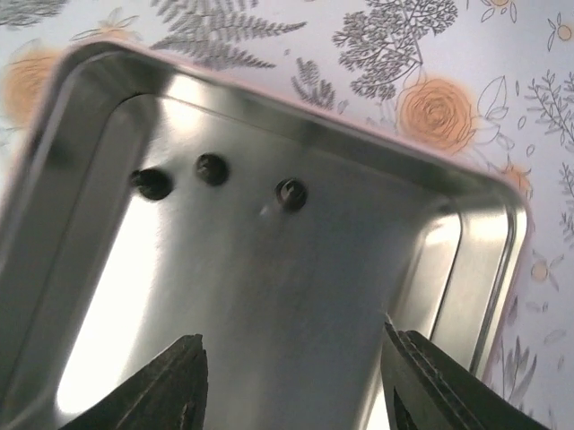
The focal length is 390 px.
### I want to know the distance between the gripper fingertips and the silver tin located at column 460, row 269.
Roughly 11.9 cm.

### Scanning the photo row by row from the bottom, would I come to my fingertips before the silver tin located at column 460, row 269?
Yes.

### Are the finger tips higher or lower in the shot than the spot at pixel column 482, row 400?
Higher.

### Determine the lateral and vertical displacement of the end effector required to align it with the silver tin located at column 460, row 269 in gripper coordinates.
7.5 cm to the right / 3.0 cm down.

